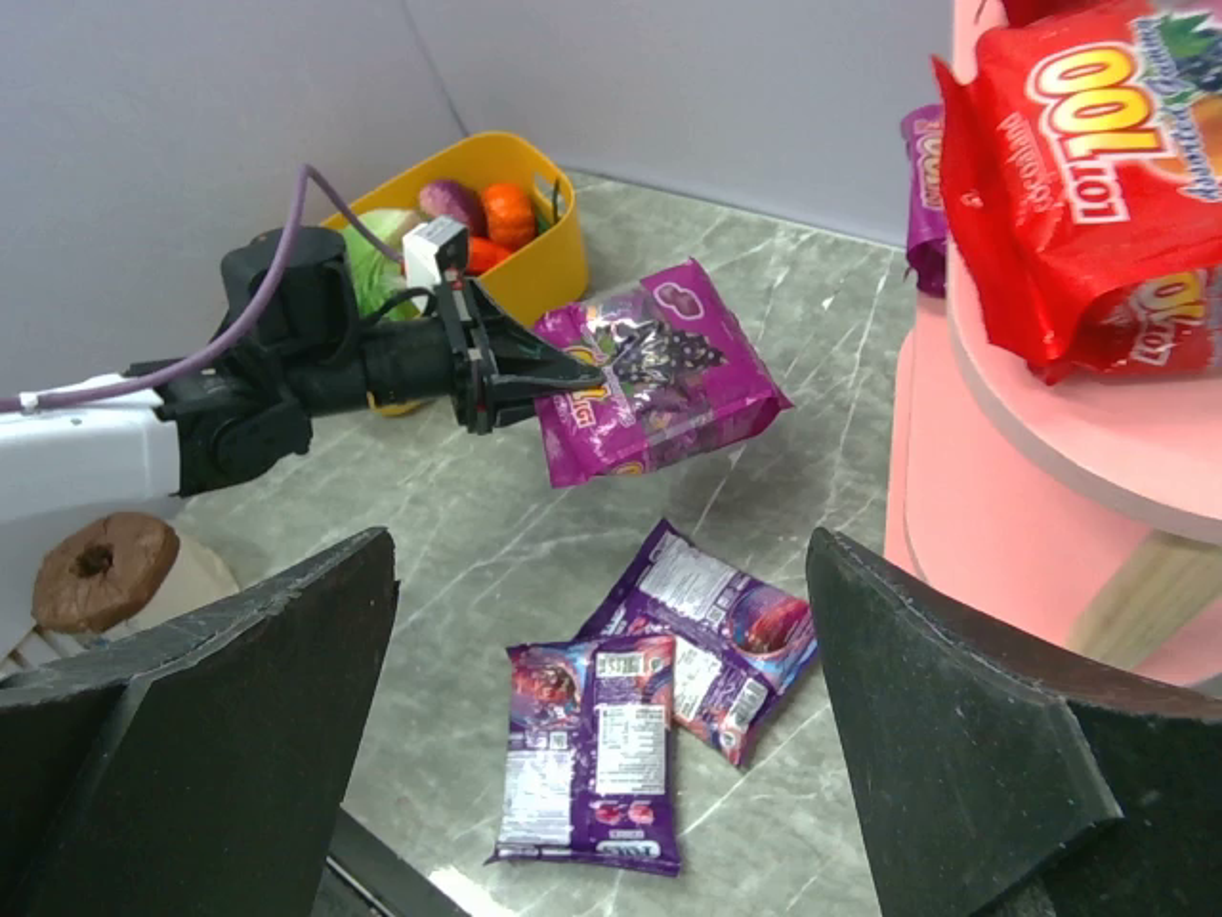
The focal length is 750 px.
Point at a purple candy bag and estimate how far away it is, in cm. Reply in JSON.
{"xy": [587, 765], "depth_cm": 53.5}
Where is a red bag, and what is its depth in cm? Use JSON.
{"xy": [1083, 134], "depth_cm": 23.2}
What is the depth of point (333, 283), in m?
0.437
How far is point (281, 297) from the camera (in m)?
0.425
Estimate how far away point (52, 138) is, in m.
0.614
